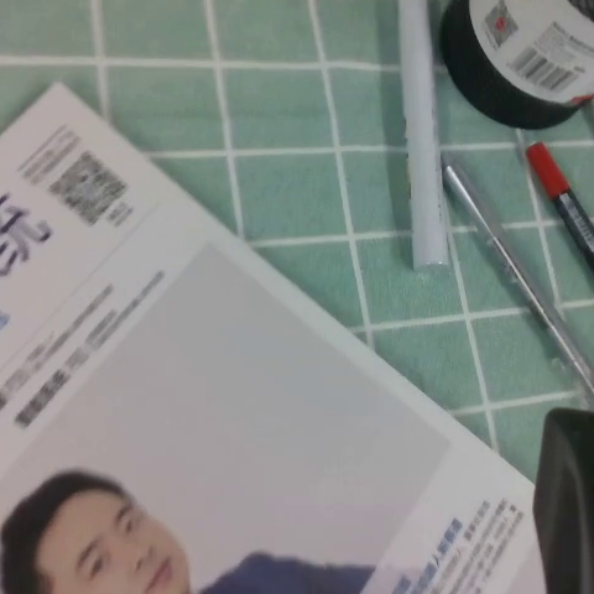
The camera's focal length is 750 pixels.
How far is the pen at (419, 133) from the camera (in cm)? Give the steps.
Real size ≈ 1.3 cm
Endpoints: (406, 134), (437, 133)
Size in pixels = √((437 - 406)² + (134 - 133)²) = 31 px
Distance from the camera = focal length · real size / size in pixels = 750 · 1.3 / 31 = 31.5 cm
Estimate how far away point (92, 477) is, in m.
0.258
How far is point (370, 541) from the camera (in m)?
0.278
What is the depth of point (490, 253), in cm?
32.4
